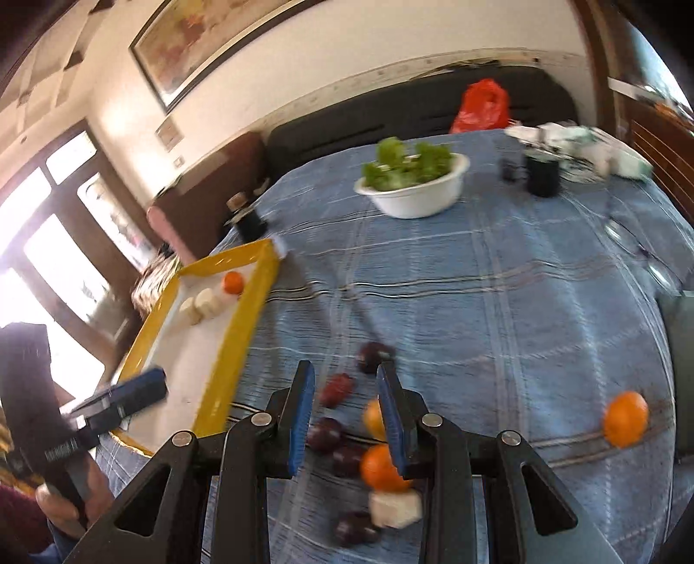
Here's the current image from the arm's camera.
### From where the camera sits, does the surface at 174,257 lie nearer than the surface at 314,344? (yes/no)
No

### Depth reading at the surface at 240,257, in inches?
The surface at 240,257 sits about 15.9 in away.

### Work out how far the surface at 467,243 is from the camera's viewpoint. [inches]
It's roughly 10.3 in from the lens.

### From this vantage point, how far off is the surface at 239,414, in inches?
Roughly 9.0 in.

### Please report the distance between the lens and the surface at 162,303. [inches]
15.7 in.

